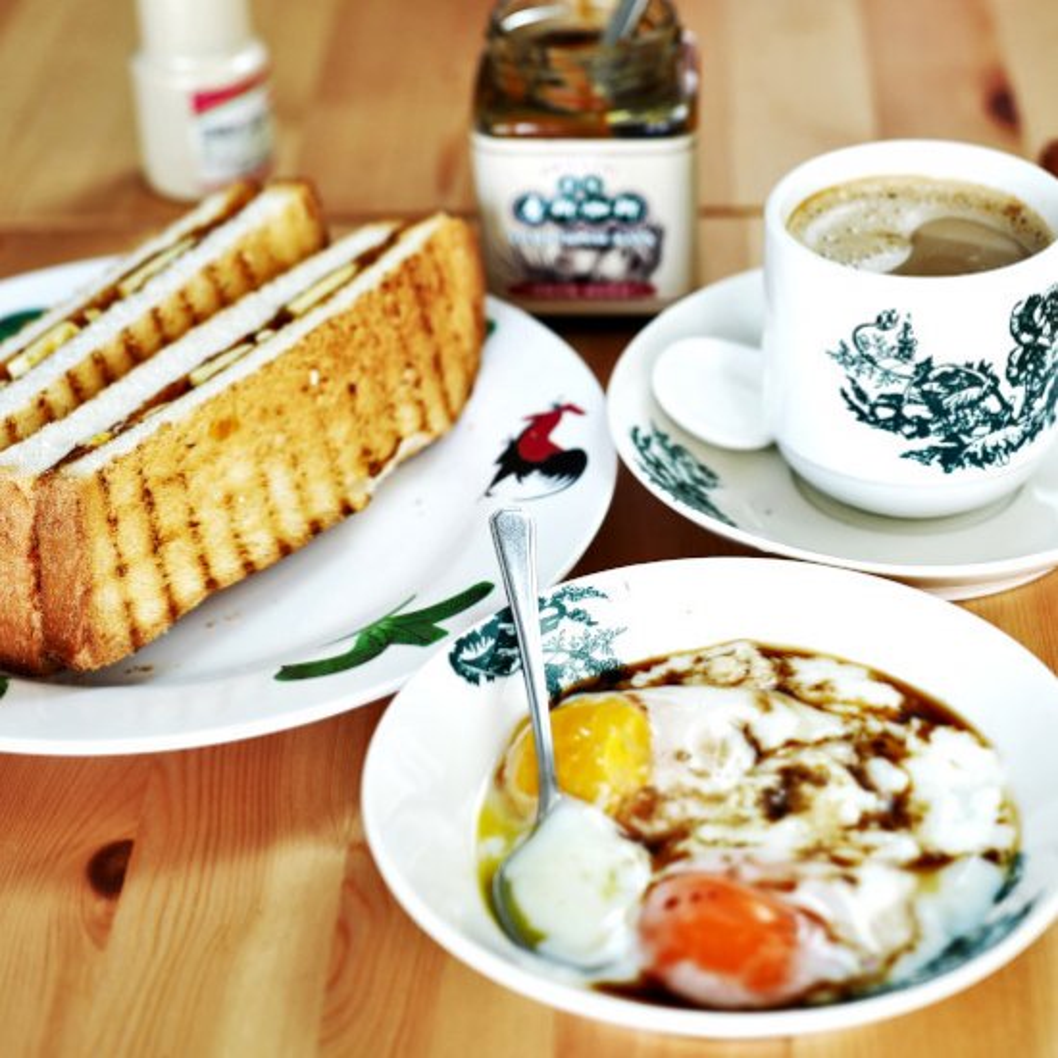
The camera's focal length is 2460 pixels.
In this photo, of the label on jar at column 587, row 222 and the metal spoon at column 564, row 822, the one closer to the camera is the metal spoon.
The true width of the label on jar at column 587, row 222 is 6.1 centimetres.
The spoon handle at column 528, row 631 has a depth from the camera of 54.6 centimetres.
